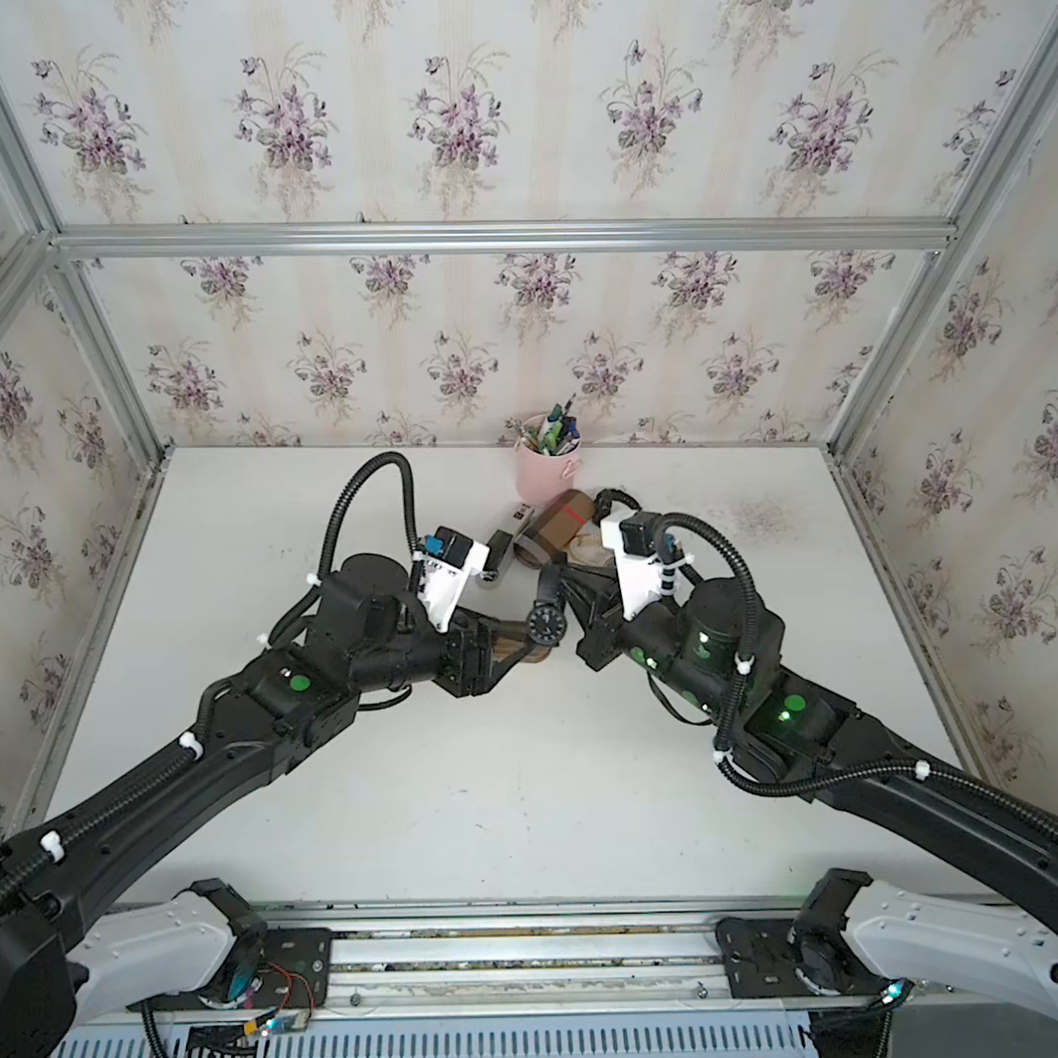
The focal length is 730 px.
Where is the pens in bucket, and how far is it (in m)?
(558, 433), 1.070 m
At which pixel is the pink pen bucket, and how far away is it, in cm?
(541, 478), 108.7 cm
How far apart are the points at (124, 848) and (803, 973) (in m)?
0.66
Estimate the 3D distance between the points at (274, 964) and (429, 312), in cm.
83.9
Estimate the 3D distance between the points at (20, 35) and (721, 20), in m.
0.77
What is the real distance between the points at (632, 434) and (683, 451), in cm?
9.1
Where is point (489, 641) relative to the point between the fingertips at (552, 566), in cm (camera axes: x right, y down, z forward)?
-6.4, 6.2, -6.6
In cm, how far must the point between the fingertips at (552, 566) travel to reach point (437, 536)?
12.3
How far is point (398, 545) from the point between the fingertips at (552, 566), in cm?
15.9
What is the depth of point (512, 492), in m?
1.15
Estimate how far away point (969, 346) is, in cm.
97.2
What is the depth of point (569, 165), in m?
0.93
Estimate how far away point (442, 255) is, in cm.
101.9
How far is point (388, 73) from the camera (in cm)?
84.7
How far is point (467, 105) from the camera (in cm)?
87.6
